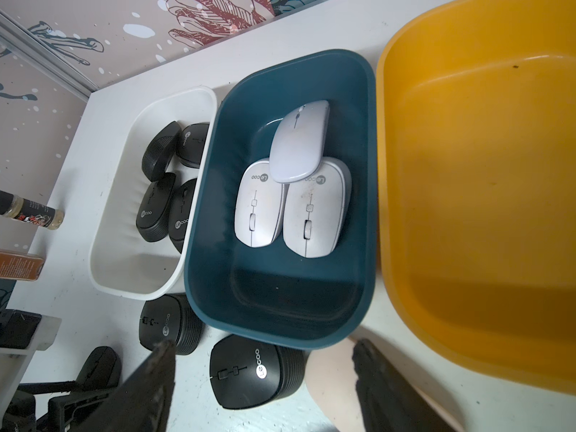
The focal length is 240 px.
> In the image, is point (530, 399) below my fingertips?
yes
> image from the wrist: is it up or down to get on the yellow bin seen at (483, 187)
up
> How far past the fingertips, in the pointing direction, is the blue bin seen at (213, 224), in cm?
16
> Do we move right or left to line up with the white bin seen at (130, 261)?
left
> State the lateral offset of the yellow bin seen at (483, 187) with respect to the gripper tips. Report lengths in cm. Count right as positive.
18
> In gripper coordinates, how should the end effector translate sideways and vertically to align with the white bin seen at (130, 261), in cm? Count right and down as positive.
(-19, 12)
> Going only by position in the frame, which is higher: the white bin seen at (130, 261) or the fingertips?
the white bin seen at (130, 261)
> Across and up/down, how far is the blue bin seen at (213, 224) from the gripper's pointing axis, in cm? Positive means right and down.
(-6, 4)
